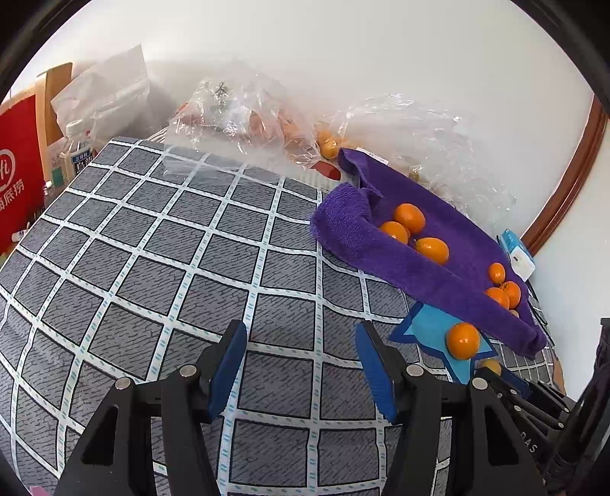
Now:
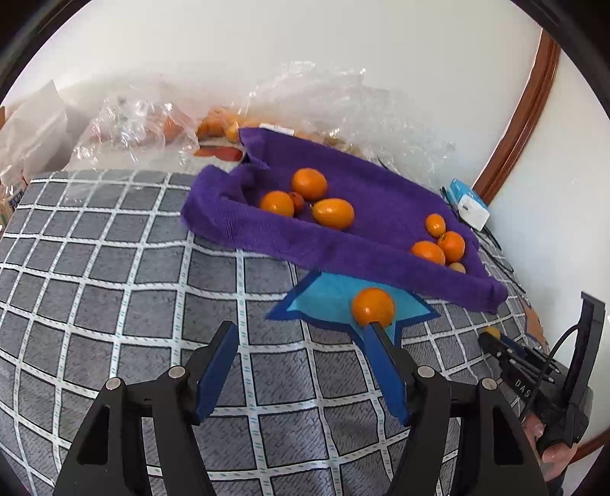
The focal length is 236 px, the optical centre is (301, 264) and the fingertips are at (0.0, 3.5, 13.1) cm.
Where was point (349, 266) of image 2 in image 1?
[446, 301]
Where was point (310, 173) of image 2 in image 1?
[412, 208]
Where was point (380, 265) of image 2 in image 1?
[466, 304]
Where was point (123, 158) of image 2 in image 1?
[229, 147]
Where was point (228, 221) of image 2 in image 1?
[362, 242]
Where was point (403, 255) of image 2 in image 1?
[487, 298]
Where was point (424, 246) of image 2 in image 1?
[497, 291]
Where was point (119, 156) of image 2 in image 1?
[223, 144]
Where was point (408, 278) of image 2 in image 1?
[482, 318]
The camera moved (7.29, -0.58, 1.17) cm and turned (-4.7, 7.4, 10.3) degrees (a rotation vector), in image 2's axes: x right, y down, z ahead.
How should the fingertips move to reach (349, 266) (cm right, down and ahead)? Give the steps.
Match in image 1: (446, 301)
Lens distortion: too large to triangulate
Depth ≈ 19.3 cm
Right of the camera = (x − centre x) × depth ÷ focal length = (349 − 301) × 19.3 ÷ 236 = 3.9 cm
Down from the camera = (y − centre y) × depth ÷ focal length = (266 − 264) × 19.3 ÷ 236 = 0.2 cm
From the fingertips = (right, down, depth) − fingertips = (3.9, 0.2, 19.3) − (0.0, 3.5, 13.1) = (3.9, -3.3, 6.2) cm
Between the fingers? no
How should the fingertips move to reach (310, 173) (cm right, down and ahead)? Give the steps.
Match in image 1: (412, 208)
Lens distortion: too large to triangulate
Depth ≈ 24.1 cm
Right of the camera ≈ 1.0 cm
Down from the camera ≈ -9.9 cm
From the fingertips = (right, down, depth) − fingertips = (1.0, -9.9, 24.1) − (0.0, 3.5, 13.1) = (1.0, -13.4, 11.0) cm
Between the fingers? no
